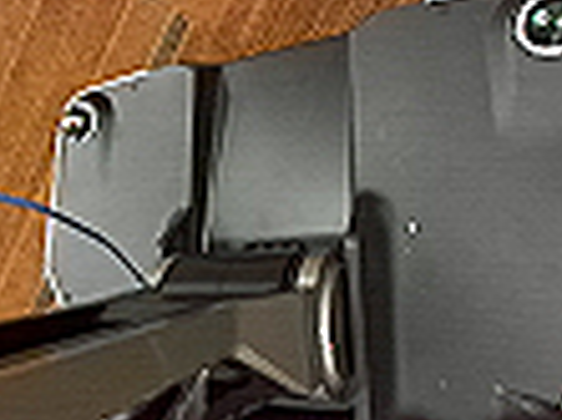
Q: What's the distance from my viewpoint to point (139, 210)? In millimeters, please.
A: 541
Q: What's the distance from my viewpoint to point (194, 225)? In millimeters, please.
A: 509
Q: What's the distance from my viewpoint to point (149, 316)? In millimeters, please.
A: 260
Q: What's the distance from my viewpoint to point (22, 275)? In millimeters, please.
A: 1012
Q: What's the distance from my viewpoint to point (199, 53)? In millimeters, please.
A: 852
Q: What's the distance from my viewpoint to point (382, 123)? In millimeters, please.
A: 428
